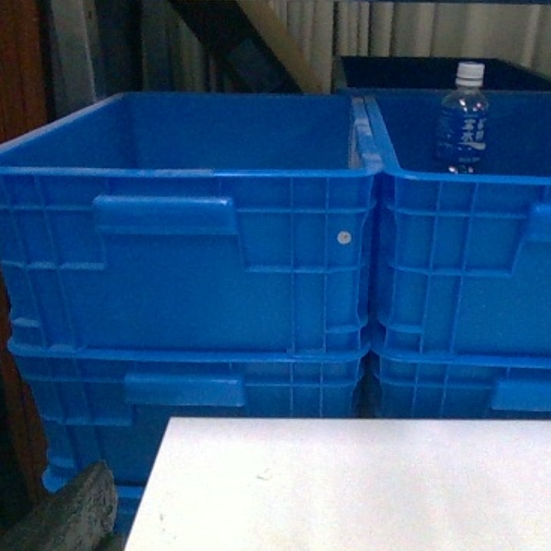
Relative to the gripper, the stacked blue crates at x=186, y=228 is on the left.
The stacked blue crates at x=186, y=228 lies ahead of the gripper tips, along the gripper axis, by 0.348 m.
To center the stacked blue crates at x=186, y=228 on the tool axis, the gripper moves 0.101 m to the left and 0.081 m down.
